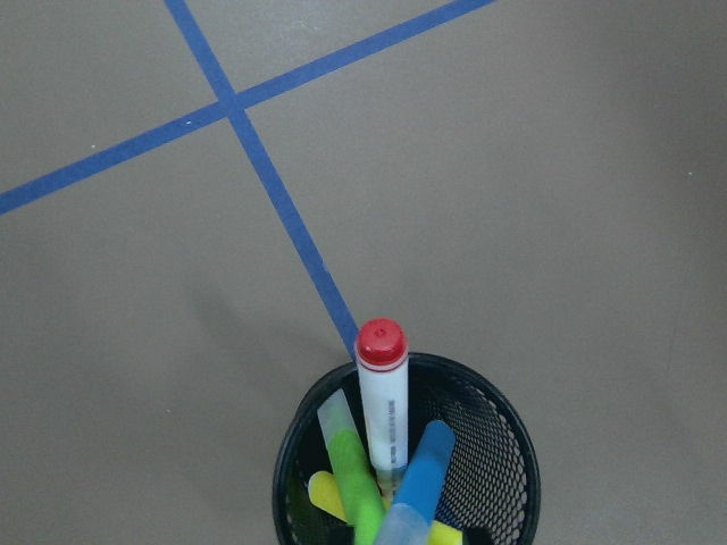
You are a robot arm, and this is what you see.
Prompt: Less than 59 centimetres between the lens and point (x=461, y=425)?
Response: Yes.

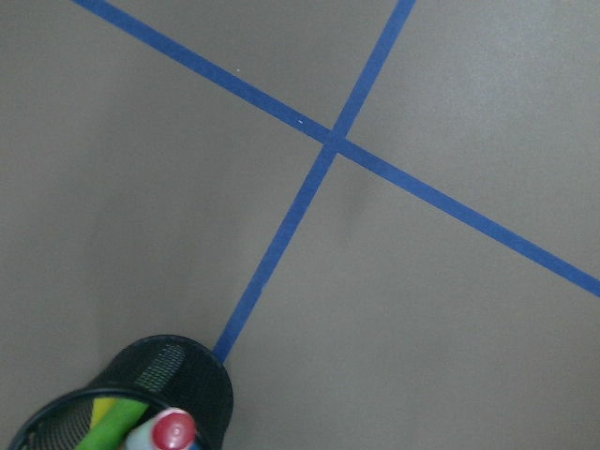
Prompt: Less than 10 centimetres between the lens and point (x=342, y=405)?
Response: No.

